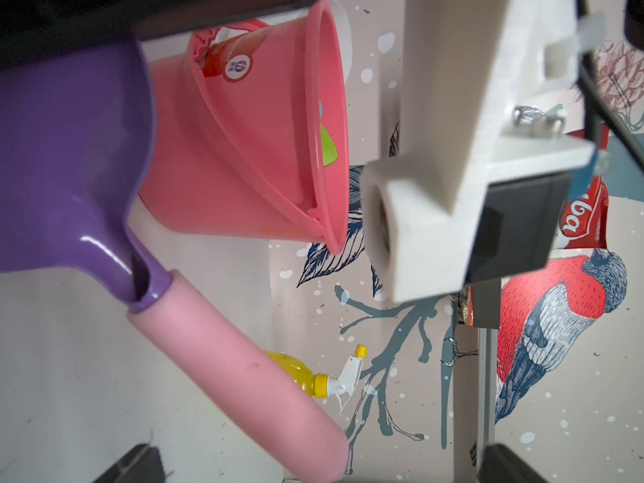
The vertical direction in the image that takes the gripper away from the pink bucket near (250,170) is down.
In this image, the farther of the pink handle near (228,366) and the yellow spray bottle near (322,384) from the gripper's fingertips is the yellow spray bottle.
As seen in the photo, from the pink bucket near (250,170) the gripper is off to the right.
